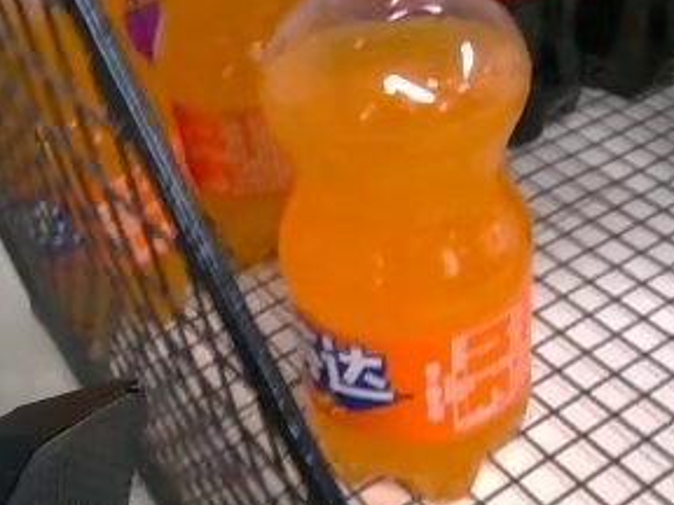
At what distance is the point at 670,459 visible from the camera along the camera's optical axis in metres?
0.246

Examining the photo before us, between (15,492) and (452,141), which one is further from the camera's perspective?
(452,141)

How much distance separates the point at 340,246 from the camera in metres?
0.198

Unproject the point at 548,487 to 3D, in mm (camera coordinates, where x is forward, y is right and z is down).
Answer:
(246, 58, 65)

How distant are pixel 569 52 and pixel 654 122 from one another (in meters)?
0.052

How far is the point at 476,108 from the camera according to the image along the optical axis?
0.596 feet

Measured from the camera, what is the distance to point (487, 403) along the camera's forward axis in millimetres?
222

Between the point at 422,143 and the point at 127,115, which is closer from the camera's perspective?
the point at 127,115

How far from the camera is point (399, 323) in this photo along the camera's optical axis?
203 millimetres

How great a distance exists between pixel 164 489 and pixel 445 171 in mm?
129

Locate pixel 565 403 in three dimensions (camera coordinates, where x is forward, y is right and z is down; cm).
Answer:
(26.7, 6.7, 4.5)

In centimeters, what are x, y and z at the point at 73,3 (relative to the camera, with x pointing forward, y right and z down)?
(10.0, -2.8, -2.6)

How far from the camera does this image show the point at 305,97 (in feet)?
0.594

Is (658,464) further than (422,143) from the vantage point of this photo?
Yes

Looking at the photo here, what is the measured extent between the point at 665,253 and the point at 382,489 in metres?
0.136

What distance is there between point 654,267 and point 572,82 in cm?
9.2

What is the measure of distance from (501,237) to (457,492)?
0.075m

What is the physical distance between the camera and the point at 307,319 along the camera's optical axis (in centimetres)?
21.3

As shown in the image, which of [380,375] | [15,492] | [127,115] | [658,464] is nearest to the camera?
[15,492]

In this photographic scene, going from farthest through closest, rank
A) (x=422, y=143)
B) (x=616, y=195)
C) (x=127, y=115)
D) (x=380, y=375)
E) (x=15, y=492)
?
(x=616, y=195)
(x=380, y=375)
(x=422, y=143)
(x=127, y=115)
(x=15, y=492)

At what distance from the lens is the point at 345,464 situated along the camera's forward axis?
24.1 cm

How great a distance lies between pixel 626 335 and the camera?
0.939 ft

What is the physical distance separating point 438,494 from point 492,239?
7.6 centimetres
